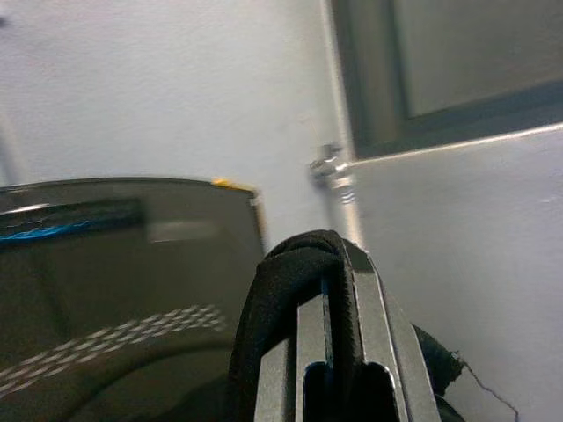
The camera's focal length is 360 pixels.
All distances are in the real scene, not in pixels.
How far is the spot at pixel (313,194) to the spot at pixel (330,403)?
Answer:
25.8 in
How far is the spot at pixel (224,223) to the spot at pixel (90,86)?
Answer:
9.9 in
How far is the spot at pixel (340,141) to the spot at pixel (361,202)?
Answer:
5.5 in
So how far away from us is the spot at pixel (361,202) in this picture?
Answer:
31.0 in
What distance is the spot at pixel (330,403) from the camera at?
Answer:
2.6 in
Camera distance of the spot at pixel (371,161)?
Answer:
29.8 in
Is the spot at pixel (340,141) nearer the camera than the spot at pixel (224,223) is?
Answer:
No
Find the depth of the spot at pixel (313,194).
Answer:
28.2 in
